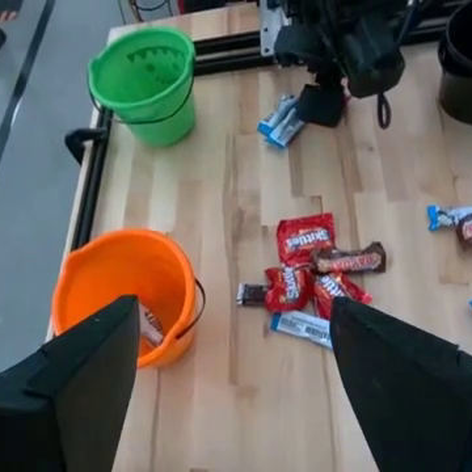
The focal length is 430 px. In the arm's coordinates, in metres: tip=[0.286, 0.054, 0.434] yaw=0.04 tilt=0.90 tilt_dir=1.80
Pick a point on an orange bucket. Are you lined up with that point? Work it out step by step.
Orange bucket: pixel (131, 262)
Where the gripper would land if it went straight down: (302, 445)
Error right in the image ≈ -0.186 m
Error up in the image ≈ 0.211 m
Image right, in the arm's axes = (cos(yaw), sin(yaw)) = (cos(0.04), sin(0.04)) = (0.999, 0.040)
Image up, in the arm's axes = (-sin(yaw), cos(yaw)) = (-0.040, 0.999)
Move = error right × image right + error up × image up = -0.186 × (0.999, 0.040) + 0.211 × (-0.040, 0.999) = (-0.194, 0.203) m
New position = tip + move = (0.286, 0.054) + (-0.194, 0.203) = (0.092, 0.257) m
Distance to move = √((-0.194)² + 0.203²) = 0.281 m
Lined up (within 0.02 m)? 0.281 ≥ 0.02, so no
